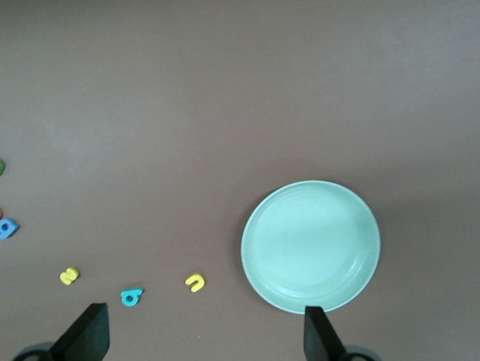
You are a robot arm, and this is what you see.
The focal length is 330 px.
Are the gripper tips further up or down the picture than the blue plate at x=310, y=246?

Down

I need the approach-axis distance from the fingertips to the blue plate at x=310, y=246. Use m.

Approximately 0.325 m

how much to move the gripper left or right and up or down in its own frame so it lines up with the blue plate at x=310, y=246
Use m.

Right 0.132 m / down 0.060 m

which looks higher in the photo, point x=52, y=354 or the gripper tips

The gripper tips

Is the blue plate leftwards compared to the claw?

Nope

